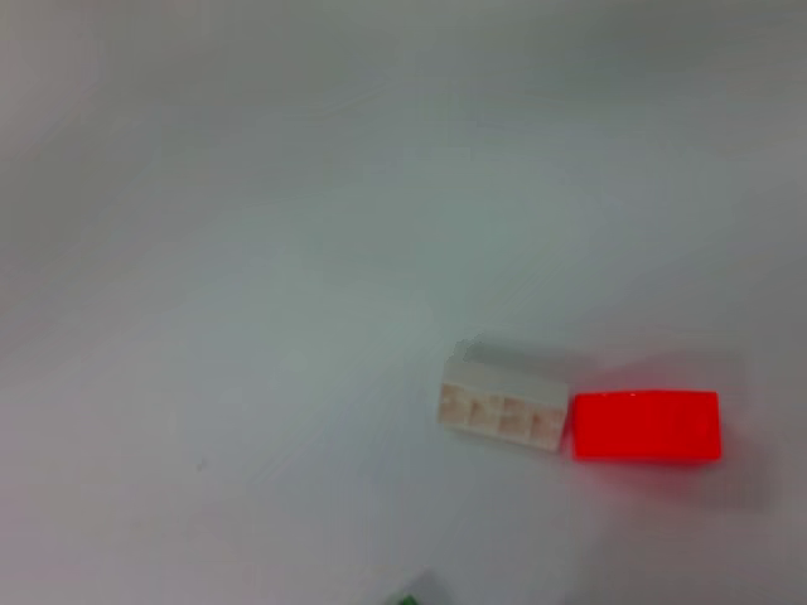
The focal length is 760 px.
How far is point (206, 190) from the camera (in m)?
0.232
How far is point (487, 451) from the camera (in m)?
0.201
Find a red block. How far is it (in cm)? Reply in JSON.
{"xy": [634, 425], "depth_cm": 18.3}
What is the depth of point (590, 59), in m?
0.231
